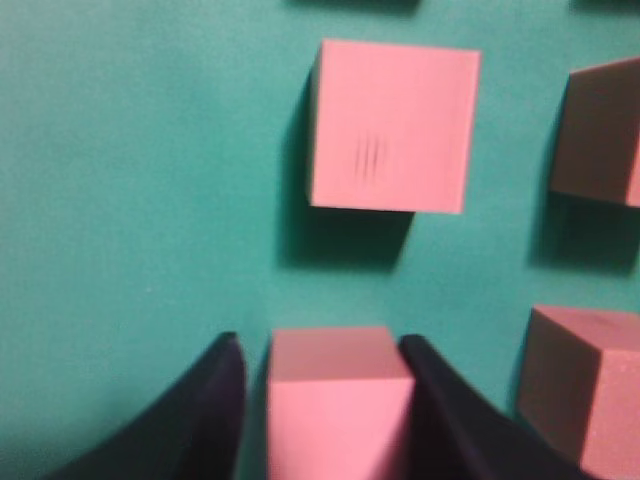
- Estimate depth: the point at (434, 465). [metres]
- 0.09 metres.
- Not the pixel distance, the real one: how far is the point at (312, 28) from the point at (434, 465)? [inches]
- 4 inches.
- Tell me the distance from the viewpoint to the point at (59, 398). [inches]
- 5 inches.
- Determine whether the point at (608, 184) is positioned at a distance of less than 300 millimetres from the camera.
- Yes.
